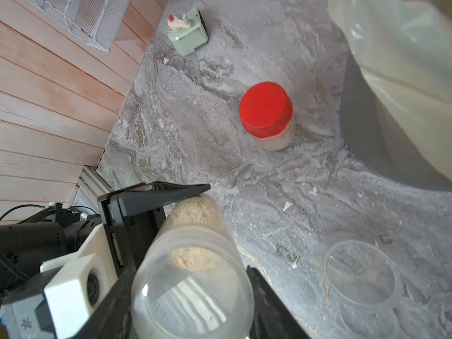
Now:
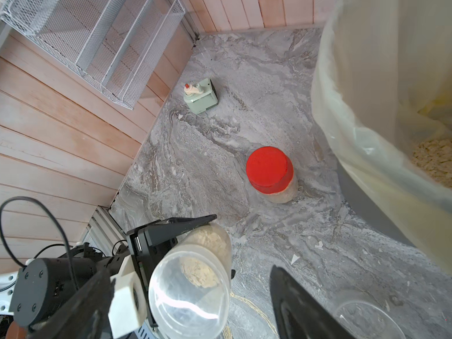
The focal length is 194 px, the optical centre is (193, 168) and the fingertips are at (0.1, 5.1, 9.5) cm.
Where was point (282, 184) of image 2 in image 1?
[279, 126]
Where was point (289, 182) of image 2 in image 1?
[287, 124]
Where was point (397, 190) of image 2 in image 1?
[442, 101]
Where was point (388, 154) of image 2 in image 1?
[448, 35]
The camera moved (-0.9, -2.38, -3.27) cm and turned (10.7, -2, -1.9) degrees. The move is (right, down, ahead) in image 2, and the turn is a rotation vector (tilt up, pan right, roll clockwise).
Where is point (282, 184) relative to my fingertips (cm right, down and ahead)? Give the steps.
Match in image 1: (279, 126)
Lens distortion: small, but non-square pixels can throw off triangulation
Estimated depth ≈ 30.0 cm
Right of the camera ≈ 13.9 cm
Down from the camera ≈ 2.2 cm
From the fingertips = (right, down, depth) - fingertips = (13.9, 2.2, 30.0) - (0.1, 5.1, 9.5) = (13.8, -2.9, 20.5) cm
Would the fingertips close on that exact spot? no
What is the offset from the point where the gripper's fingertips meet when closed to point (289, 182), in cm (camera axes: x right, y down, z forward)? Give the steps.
Match in image 1: (287, 124)
Lens distortion: small, but non-square pixels can throw off triangulation
Estimated depth ≈ 30.8 cm
Right of the camera ≈ 15.4 cm
Down from the camera ≈ 2.0 cm
From the fingertips = (right, down, depth) - fingertips = (15.4, 2.0, 30.8) - (0.1, 5.1, 9.5) = (15.3, -3.1, 21.3) cm
Would the fingertips close on that exact spot? no
